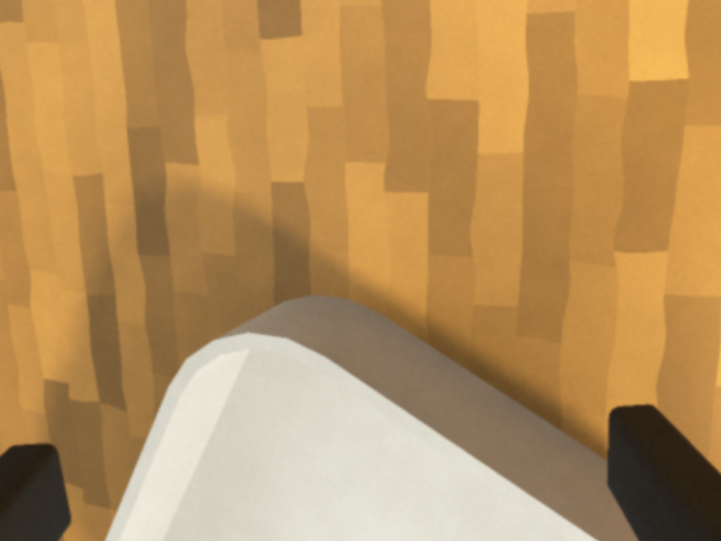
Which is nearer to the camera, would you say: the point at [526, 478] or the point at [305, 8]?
The point at [526, 478]
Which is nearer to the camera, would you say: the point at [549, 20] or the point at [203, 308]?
The point at [549, 20]
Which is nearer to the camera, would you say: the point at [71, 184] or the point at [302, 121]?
The point at [302, 121]
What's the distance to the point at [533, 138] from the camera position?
18.7 cm
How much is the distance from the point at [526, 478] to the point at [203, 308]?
12.4 cm
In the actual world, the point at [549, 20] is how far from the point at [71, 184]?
17.2 cm
